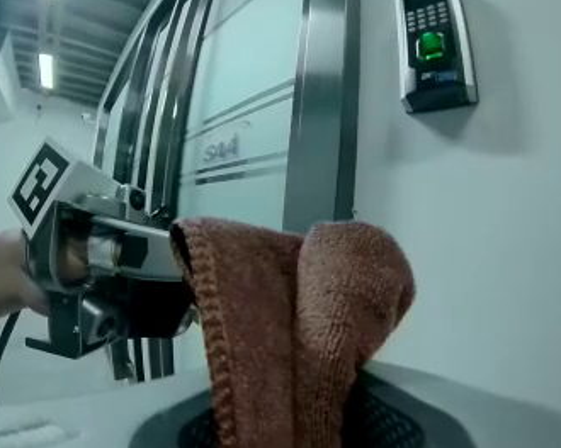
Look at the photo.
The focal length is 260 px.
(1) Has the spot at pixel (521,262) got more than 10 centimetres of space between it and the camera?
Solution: yep
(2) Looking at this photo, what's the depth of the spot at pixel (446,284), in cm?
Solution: 24.3 centimetres
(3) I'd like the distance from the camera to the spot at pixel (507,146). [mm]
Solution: 204 millimetres
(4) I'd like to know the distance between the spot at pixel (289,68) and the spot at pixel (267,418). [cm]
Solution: 63.9 centimetres
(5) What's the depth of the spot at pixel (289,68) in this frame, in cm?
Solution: 54.6 centimetres
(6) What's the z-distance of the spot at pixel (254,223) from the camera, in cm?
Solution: 60.9 centimetres
